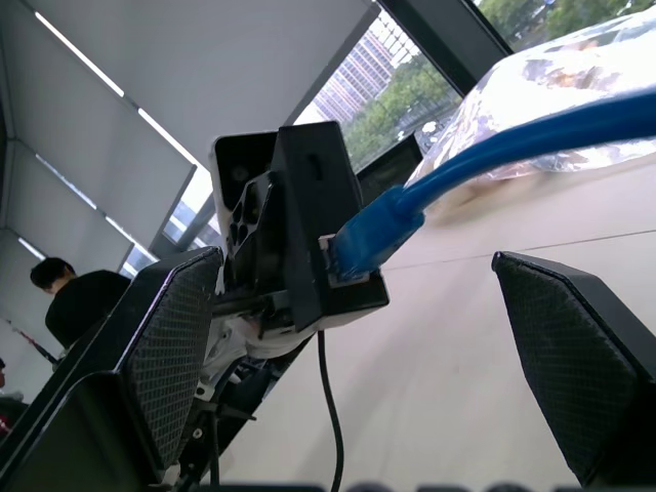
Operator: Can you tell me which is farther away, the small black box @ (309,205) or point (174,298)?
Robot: the small black box @ (309,205)
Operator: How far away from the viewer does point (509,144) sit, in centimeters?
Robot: 6.5 centimeters
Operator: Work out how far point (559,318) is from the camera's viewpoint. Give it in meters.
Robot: 0.075 meters
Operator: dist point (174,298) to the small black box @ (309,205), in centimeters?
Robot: 6.1 centimeters
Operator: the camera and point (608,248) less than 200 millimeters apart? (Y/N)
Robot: N
